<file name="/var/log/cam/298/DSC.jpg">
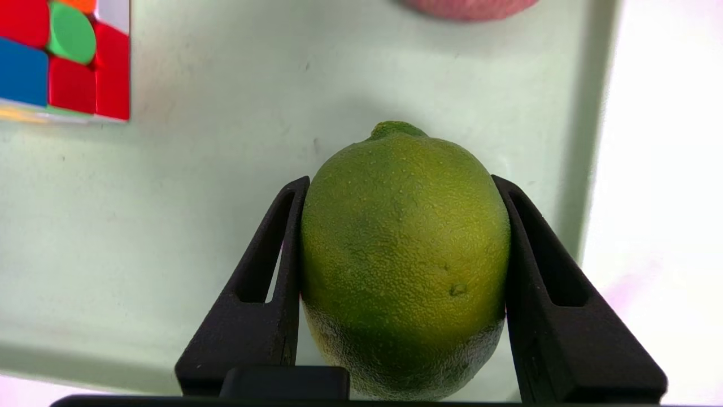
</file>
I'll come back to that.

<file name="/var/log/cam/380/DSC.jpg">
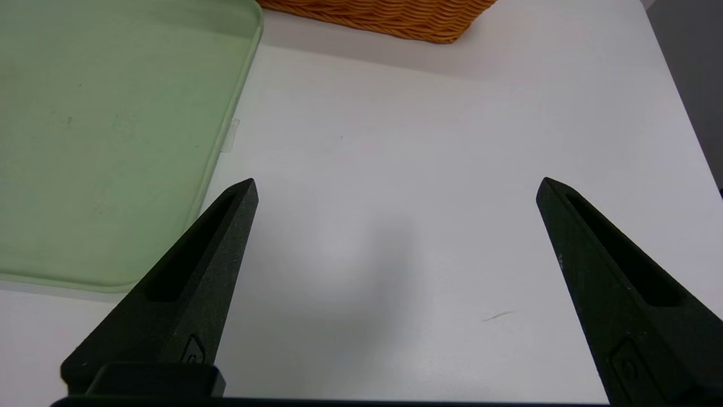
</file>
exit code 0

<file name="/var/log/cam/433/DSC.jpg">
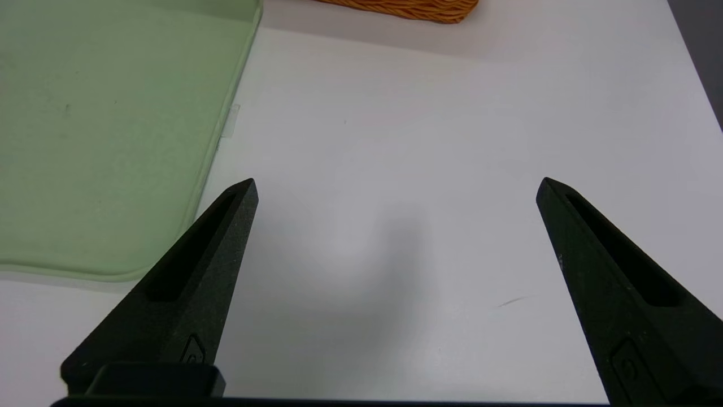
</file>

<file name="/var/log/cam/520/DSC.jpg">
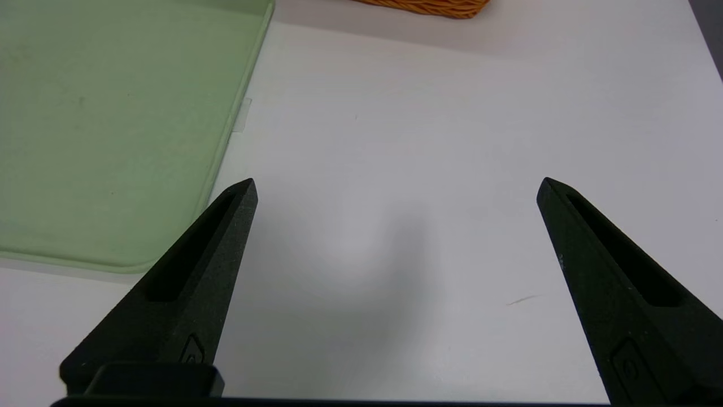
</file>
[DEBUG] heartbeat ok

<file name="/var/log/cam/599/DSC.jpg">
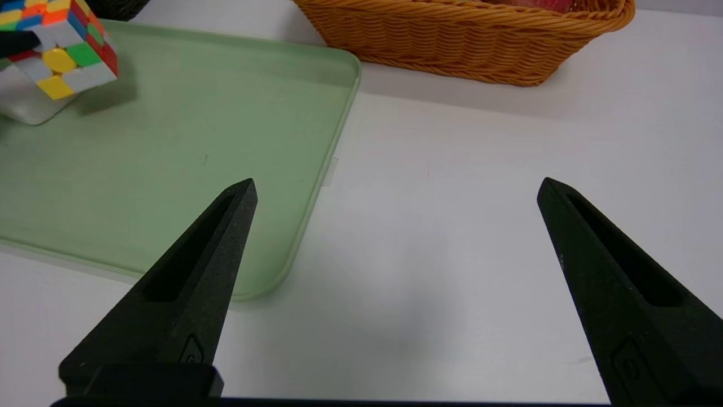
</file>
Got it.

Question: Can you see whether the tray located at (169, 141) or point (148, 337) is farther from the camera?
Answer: the tray located at (169, 141)

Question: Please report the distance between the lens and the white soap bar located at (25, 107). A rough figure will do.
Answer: 325 mm

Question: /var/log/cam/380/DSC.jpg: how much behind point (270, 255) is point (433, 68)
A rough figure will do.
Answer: 97 mm

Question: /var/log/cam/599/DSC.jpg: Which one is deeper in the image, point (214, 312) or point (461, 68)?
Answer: point (461, 68)

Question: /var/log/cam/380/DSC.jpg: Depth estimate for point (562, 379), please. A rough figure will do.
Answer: 217 mm

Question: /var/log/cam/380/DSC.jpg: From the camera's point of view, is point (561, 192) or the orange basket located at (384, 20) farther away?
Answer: the orange basket located at (384, 20)

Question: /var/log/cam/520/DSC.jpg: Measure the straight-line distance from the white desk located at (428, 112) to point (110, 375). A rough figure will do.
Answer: 256 mm

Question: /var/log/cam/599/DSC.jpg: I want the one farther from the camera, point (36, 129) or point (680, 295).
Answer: point (36, 129)

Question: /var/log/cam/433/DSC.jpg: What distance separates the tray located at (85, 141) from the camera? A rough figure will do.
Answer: 237 mm

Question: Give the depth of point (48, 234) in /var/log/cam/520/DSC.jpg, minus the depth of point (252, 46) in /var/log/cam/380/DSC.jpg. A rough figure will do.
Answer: -95 mm

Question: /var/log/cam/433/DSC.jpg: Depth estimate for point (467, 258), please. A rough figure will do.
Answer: 232 mm

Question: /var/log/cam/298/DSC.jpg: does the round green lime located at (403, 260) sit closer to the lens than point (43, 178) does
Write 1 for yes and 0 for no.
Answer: 1

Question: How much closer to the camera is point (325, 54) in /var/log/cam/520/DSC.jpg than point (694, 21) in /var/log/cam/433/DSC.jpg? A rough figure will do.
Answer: 155 mm

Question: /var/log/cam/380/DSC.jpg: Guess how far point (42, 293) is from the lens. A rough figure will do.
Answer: 202 mm

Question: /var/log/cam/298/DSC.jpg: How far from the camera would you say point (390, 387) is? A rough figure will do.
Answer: 94 mm

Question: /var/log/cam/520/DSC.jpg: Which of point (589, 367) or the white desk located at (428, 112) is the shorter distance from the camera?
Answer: point (589, 367)

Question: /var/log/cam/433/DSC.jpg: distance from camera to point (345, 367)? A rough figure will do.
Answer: 197 mm

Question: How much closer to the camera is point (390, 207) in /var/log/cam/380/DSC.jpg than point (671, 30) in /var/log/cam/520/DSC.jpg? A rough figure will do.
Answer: 96 mm

